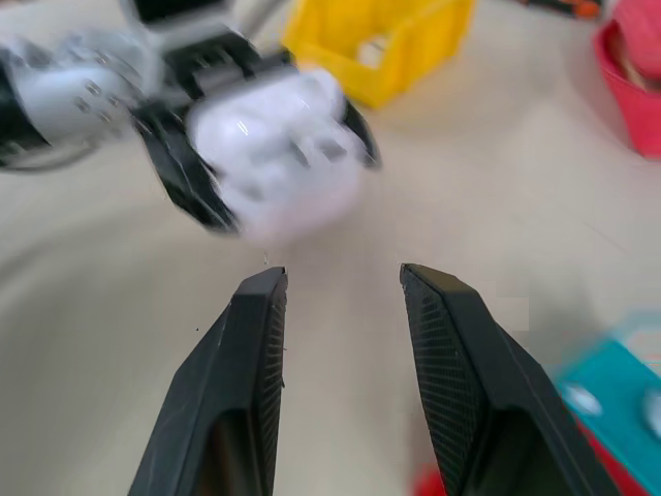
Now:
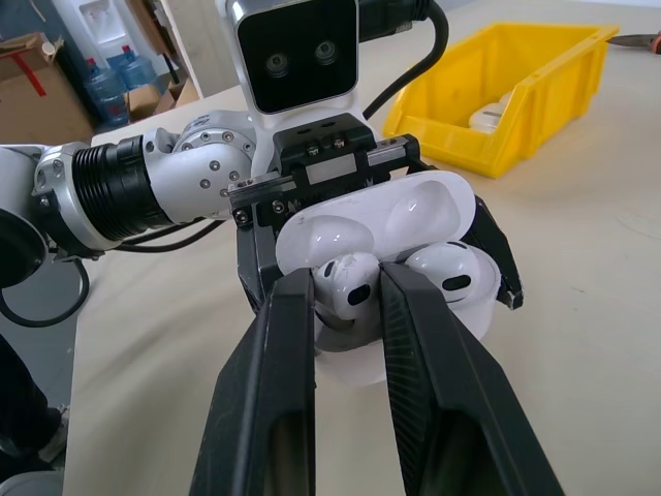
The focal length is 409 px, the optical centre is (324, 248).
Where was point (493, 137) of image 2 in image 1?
[375, 70]
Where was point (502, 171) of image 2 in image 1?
[382, 100]
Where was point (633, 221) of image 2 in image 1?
[480, 153]
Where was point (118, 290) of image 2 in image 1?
out of view
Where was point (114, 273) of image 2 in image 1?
out of view
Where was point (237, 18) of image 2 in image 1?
out of view
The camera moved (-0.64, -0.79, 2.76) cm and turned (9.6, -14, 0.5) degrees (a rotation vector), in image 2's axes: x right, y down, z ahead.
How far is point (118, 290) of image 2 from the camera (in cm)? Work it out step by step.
Same point in image 1: out of view, so can't triangulate
Depth ≈ 34.3 cm
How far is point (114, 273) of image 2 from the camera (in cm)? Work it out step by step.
Same point in image 1: out of view, so can't triangulate
Depth ≈ 36.2 cm
